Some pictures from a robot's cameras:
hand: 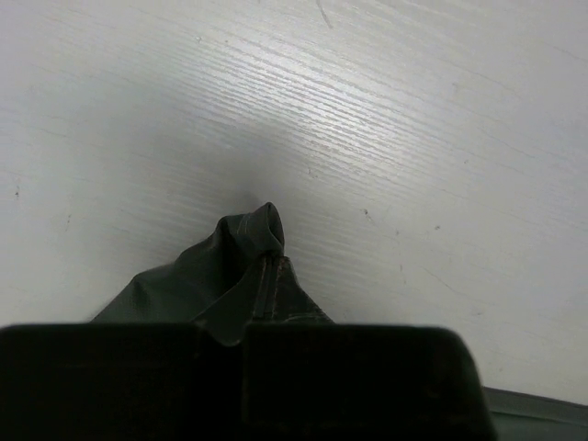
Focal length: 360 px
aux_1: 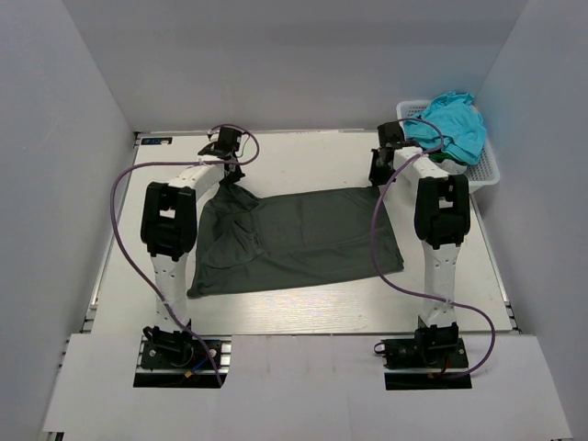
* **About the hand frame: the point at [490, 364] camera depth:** 20 centimetres
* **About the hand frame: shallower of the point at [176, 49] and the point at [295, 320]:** the point at [295, 320]
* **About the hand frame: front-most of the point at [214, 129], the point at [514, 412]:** the point at [214, 129]
